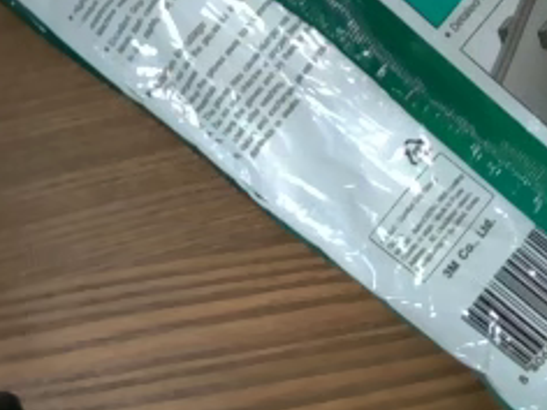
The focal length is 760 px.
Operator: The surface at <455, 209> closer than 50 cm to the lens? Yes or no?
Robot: Yes
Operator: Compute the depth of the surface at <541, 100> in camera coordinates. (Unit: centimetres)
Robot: Around 21.2 cm
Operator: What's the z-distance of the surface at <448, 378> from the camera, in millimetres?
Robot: Around 257 mm
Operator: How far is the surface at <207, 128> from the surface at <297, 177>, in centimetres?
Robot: Around 3.1 cm
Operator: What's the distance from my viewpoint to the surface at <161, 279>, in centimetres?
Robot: Around 26.0 cm
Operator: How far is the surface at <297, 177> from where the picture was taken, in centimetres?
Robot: Around 22.5 cm
